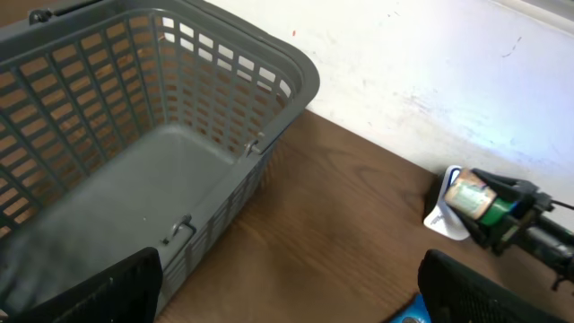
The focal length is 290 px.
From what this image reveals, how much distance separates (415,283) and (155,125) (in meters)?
0.562

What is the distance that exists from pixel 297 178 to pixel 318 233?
0.124 metres

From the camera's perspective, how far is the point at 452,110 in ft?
1.866

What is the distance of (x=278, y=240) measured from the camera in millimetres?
514

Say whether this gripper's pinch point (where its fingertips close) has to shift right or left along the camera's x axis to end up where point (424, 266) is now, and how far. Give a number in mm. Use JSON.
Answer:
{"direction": "right", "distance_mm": 45}

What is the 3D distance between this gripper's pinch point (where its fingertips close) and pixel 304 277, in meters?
0.422

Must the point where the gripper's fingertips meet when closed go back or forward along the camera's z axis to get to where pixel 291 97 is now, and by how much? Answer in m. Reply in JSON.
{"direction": "forward", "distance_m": 0.283}

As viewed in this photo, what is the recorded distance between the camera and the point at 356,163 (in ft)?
2.153

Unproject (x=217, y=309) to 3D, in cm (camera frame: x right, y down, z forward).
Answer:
(-10.6, 21.9, 43.2)

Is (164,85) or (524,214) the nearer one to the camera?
(524,214)

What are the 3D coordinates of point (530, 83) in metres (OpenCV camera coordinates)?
(0.402, -0.130, 0.479)

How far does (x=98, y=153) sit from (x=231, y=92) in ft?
0.789

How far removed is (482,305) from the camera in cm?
6.6

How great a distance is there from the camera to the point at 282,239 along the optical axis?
51.7cm

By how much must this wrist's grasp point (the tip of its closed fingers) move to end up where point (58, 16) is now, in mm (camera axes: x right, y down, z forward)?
(-258, -197, 229)

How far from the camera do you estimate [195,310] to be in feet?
1.393

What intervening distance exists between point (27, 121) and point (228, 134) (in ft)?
0.904

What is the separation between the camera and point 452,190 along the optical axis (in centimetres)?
46.4

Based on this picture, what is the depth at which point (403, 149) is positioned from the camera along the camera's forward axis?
0.682 m

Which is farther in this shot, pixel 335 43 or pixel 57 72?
pixel 335 43

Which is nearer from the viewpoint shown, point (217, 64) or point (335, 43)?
point (217, 64)

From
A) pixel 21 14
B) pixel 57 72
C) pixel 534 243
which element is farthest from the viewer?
pixel 21 14

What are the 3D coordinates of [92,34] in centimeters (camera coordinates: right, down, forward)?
(-24.6, -16.0, 36.1)

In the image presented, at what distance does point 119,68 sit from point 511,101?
0.650 m

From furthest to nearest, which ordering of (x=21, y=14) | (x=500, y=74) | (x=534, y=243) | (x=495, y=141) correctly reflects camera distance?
1. (x=21, y=14)
2. (x=495, y=141)
3. (x=500, y=74)
4. (x=534, y=243)

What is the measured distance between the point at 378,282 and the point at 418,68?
396 millimetres

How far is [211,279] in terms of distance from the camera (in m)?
0.454
